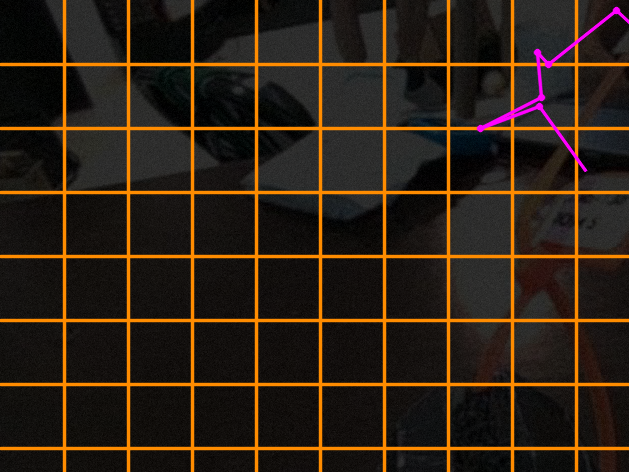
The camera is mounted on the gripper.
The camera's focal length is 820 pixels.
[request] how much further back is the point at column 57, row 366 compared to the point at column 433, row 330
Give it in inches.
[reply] Depth difference is 3.5 in.
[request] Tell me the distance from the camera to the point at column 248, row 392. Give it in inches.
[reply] Looks like 17.7 in.
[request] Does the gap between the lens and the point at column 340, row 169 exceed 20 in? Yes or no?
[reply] Yes
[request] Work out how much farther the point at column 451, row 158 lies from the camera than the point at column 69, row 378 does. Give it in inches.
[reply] Around 4.9 in, I think.
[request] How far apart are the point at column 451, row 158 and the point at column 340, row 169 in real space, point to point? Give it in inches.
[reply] Approximately 3.8 in.
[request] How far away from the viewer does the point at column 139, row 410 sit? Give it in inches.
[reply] Looks like 18.4 in.
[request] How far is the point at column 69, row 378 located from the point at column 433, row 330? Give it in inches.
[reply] Just about 9.2 in.
